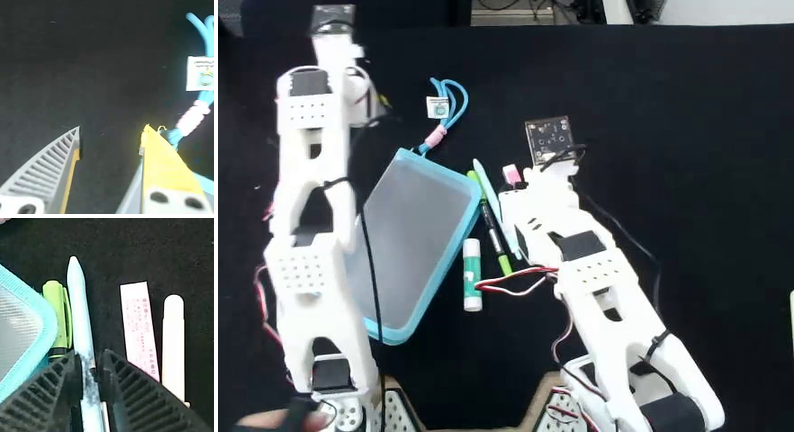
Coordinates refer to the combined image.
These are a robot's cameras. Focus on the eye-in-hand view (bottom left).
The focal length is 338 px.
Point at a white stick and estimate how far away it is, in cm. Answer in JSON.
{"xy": [173, 337], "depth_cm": 19.6}
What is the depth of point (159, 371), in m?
0.196
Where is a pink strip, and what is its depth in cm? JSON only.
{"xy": [138, 333], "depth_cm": 19.7}
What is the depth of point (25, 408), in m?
0.106
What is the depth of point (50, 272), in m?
0.223
